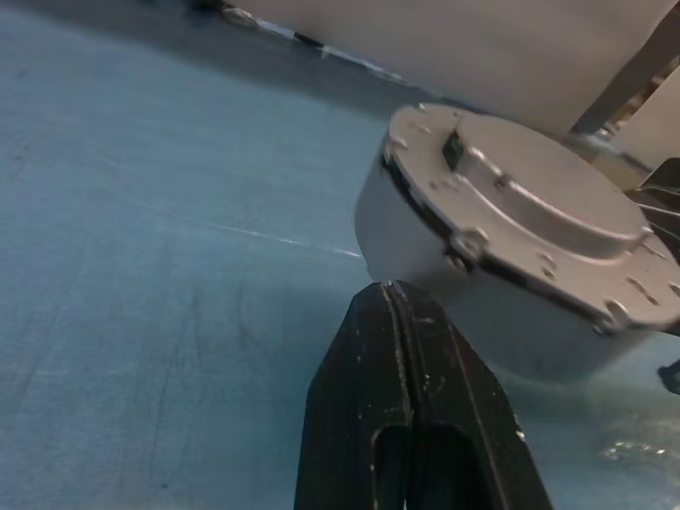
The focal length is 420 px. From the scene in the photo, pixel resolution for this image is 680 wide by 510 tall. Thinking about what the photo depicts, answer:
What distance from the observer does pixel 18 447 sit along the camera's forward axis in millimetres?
125

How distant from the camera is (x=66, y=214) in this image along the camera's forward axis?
0.200 m

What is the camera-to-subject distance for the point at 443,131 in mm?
125

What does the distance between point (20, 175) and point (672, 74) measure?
98.4 centimetres

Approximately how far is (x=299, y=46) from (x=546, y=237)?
55.8 cm

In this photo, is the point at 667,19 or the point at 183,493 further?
the point at 667,19

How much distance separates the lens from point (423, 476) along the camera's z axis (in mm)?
60

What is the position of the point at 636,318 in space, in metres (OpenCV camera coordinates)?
(0.066, 0.013, 0.091)

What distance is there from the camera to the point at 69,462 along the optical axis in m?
0.126

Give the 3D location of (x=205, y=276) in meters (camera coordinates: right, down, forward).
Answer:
(-0.064, 0.009, 0.202)

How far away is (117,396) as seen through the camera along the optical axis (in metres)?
0.145

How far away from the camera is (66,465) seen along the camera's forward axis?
0.125 meters

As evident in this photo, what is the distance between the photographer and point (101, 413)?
0.140 metres

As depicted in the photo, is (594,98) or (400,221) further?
(594,98)

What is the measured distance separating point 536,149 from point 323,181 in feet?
0.667

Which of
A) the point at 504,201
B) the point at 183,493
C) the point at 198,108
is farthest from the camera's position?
the point at 198,108

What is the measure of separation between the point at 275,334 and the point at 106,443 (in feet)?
0.255

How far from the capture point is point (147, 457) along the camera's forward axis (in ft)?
0.442

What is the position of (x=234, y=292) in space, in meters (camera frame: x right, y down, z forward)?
(-0.050, 0.016, 0.201)

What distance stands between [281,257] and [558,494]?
172mm

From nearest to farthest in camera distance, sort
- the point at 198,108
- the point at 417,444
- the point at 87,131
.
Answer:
the point at 417,444
the point at 87,131
the point at 198,108

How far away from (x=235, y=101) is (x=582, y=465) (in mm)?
355

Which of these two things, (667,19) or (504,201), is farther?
(667,19)
